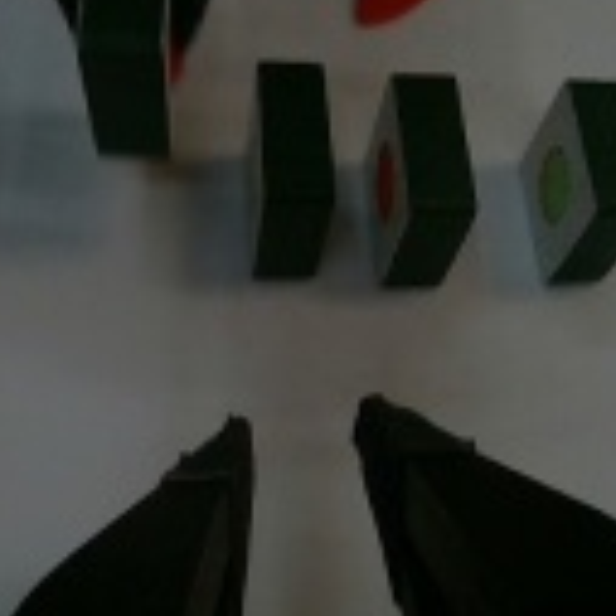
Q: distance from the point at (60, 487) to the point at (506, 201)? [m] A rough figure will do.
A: 0.16
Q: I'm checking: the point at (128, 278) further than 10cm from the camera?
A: Yes.
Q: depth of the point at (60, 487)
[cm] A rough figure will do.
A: 21
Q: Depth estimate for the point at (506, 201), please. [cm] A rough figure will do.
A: 26
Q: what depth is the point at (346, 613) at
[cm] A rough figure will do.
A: 21
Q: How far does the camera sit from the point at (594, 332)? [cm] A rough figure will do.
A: 25
